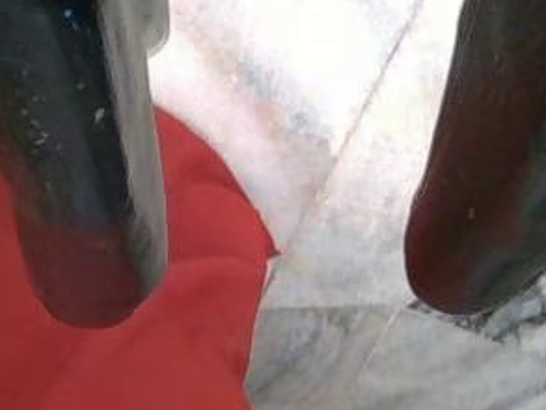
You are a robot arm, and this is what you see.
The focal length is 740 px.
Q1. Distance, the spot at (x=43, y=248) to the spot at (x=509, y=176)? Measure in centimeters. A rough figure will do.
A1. 5 cm

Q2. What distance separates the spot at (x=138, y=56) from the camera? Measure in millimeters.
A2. 77 mm

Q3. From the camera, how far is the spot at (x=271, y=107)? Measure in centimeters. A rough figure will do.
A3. 65 cm

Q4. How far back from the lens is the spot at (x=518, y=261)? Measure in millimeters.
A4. 85 mm

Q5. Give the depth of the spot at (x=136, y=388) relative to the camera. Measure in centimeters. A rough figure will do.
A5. 35 cm

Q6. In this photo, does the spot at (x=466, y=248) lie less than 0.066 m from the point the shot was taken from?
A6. nope

